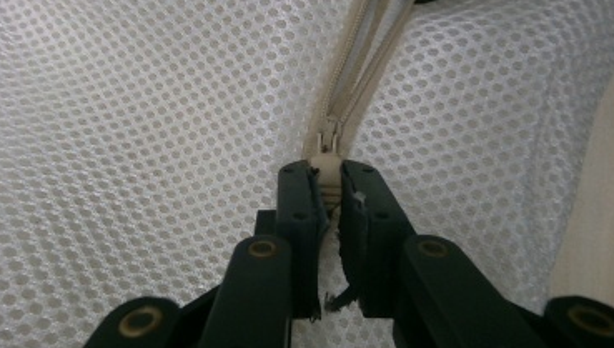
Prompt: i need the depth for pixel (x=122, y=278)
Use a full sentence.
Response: The range from the camera to pixel (x=122, y=278) is 5.0 inches.

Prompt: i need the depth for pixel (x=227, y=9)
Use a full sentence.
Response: The range from the camera to pixel (x=227, y=9) is 5.6 inches.

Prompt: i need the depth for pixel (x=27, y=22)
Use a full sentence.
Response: The range from the camera to pixel (x=27, y=22) is 5.9 inches.

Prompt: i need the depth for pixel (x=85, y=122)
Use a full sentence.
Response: The range from the camera to pixel (x=85, y=122) is 5.5 inches.

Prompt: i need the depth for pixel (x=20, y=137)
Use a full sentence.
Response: The range from the camera to pixel (x=20, y=137) is 5.5 inches.

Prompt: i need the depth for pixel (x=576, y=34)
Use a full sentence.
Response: The range from the camera to pixel (x=576, y=34) is 5.1 inches.

